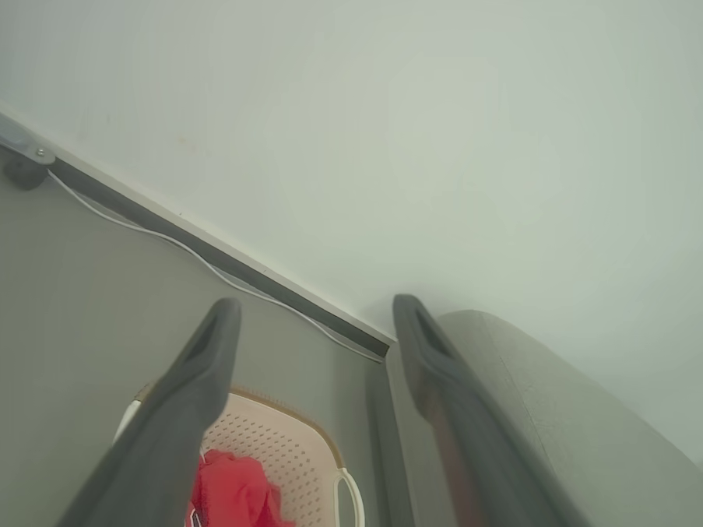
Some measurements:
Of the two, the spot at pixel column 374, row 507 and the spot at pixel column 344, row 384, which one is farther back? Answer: the spot at pixel column 344, row 384
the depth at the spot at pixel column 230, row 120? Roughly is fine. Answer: approximately 654 mm
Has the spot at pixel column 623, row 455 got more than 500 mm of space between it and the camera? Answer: yes
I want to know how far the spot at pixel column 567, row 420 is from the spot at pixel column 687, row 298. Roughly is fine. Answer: approximately 626 mm
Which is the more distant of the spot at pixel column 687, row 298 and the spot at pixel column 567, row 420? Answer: the spot at pixel column 687, row 298
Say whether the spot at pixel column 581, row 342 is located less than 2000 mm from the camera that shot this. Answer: yes
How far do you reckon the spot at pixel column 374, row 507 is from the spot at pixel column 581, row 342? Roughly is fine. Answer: approximately 724 mm
